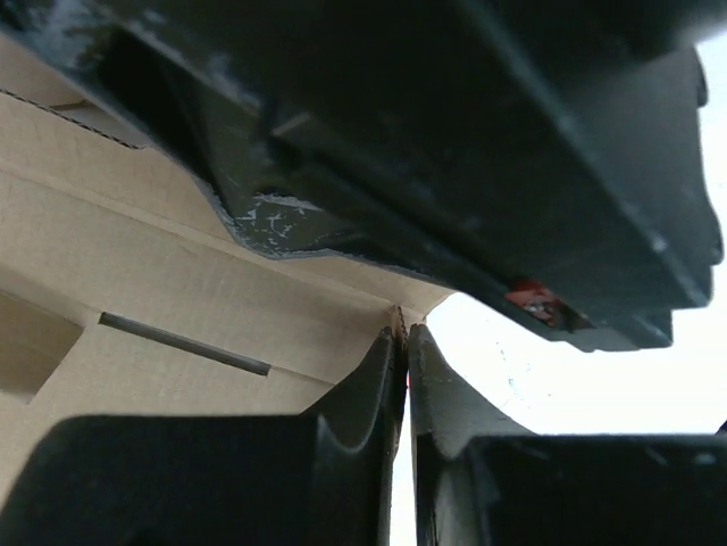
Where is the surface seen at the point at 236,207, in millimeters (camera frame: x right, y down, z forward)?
(-25, -13, 100)

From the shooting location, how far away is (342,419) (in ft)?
0.27

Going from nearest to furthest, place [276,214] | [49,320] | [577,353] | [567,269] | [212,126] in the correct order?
[567,269] < [212,126] < [276,214] < [49,320] < [577,353]

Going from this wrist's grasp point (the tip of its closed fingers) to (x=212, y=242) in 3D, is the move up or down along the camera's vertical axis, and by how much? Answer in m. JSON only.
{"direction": "up", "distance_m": 0.028}

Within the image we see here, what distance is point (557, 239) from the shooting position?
0.121 ft

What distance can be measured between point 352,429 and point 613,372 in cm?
13.6

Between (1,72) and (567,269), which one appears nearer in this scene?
(567,269)

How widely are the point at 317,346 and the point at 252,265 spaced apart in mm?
33

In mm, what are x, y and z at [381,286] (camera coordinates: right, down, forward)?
(6, 4, 152)

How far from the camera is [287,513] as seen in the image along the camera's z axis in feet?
0.10

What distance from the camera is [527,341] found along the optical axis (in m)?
0.17

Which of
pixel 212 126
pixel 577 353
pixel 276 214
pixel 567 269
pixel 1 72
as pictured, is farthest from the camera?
pixel 577 353

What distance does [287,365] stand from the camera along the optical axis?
0.522ft

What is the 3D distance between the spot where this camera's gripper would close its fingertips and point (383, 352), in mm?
28

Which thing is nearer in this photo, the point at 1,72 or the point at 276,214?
the point at 276,214

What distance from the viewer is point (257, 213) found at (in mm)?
102

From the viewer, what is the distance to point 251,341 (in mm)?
155

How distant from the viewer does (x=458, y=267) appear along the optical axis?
0.05 meters

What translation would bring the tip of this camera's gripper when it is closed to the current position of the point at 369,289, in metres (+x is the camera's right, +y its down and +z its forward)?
(-0.011, -0.014, 0.004)

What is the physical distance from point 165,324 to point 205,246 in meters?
0.03

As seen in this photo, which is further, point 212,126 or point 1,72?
point 1,72

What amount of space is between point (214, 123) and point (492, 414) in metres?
0.07

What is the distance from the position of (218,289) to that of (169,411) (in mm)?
46

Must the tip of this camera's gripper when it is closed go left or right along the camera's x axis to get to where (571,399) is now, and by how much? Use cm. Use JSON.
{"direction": "right", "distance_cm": 6.4}

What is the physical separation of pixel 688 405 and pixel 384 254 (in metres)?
0.16

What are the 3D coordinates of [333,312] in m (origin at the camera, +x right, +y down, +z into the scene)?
(-0.009, 0.012, 0.155)

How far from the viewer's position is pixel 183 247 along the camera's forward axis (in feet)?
0.47
